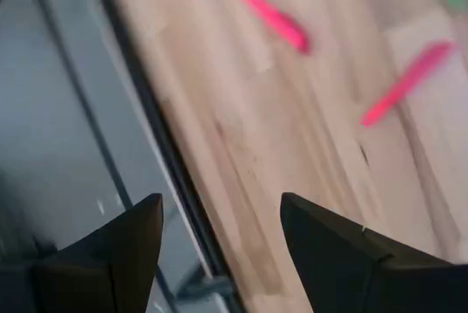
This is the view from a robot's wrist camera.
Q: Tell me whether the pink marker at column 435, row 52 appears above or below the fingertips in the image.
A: above
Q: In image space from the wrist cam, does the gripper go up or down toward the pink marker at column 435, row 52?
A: up
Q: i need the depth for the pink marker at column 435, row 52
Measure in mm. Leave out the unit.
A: 237
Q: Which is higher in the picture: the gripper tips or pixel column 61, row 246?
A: the gripper tips
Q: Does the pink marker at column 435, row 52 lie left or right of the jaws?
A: right
